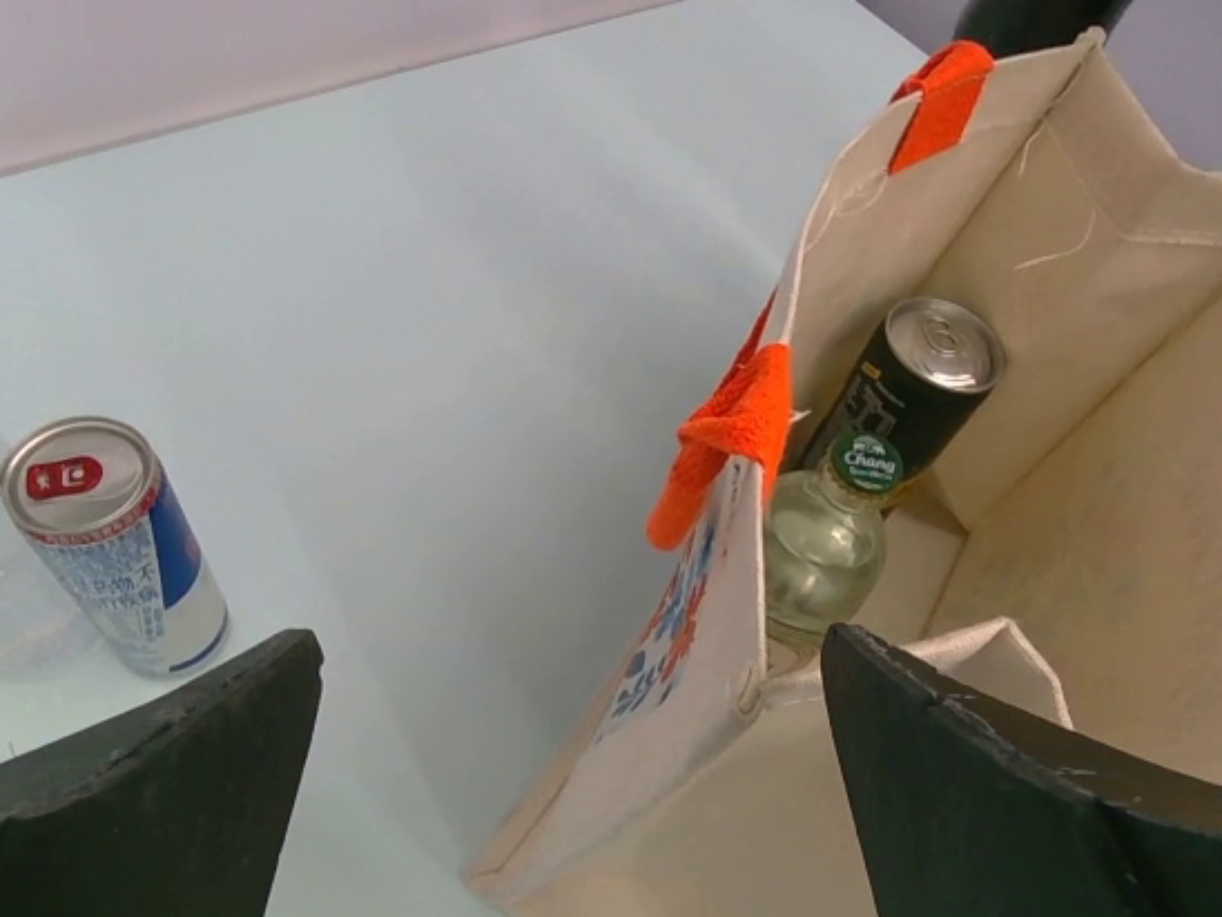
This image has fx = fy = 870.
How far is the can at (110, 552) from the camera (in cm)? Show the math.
Actual size: about 4.9 cm
Opposite edges: (63, 584), (179, 507)
Size in pixels = sqrt((179 - 63)^2 + (584 - 507)^2) = 139 px
Depth = focal length * actual size / size in pixels = 870 * 4.9 / 139 = 30.7 cm
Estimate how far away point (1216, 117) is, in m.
0.680
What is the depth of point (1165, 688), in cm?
29.6
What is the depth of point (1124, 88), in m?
0.309
